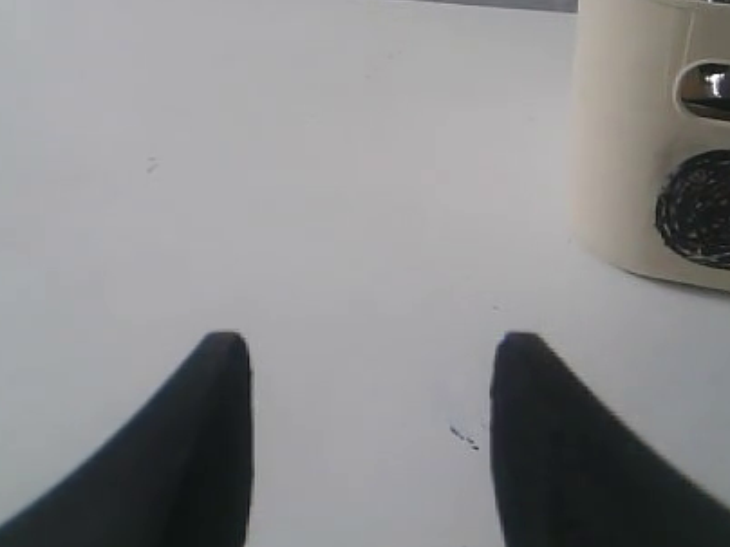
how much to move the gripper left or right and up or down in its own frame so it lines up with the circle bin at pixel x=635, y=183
Right 0.119 meters, then down 0.076 meters
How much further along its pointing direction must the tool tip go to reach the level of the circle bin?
0.263 meters
